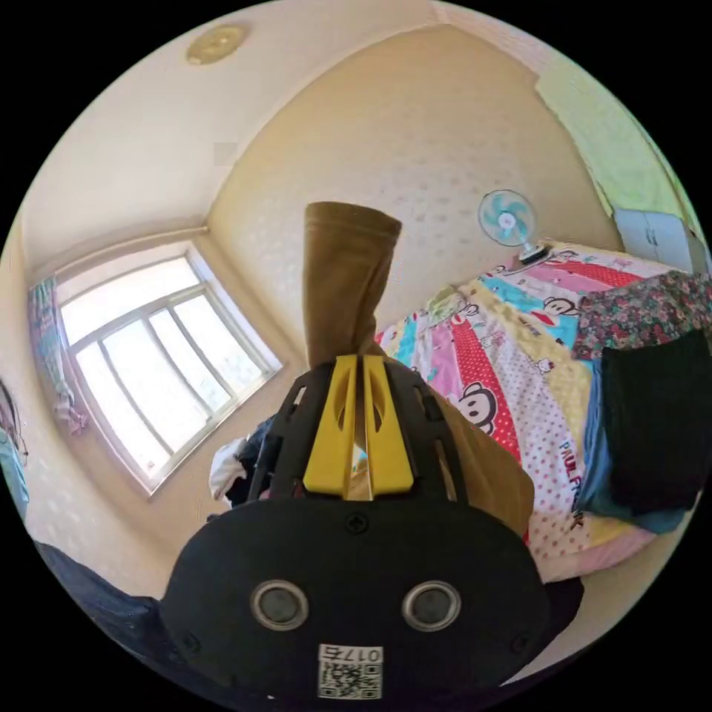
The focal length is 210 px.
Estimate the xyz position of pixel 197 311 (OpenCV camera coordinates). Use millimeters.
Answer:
(-1712, -547, 1810)

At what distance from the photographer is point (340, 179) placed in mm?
1248

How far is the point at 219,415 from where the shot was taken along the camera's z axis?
5.097 ft

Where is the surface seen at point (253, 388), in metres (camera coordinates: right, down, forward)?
(-1.002, 0.242, 1.853)

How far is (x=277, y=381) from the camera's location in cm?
199.8

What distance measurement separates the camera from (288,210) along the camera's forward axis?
1514mm

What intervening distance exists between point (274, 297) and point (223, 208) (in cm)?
129.3

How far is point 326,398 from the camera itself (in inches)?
3.51

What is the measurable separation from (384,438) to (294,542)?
4.6cm

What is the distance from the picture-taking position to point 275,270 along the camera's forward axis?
1889mm

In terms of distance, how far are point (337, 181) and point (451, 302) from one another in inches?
50.50

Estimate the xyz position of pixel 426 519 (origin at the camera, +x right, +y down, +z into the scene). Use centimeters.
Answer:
(1.8, 4.1, 4.4)

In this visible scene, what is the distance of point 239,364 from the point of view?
78.02 inches

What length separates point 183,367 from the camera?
4.926 ft

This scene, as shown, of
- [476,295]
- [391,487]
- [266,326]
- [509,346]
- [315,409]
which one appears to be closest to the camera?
[391,487]

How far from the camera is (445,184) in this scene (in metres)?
1.034

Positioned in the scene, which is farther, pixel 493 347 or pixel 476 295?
pixel 476 295

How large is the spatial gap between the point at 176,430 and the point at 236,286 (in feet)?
5.312

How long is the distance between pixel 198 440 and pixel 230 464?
1.015 m

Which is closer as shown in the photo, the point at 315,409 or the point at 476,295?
the point at 315,409

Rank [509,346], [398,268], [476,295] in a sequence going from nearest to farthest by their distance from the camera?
[509,346] → [476,295] → [398,268]

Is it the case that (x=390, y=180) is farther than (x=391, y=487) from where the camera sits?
Yes

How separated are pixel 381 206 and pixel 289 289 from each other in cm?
116.9
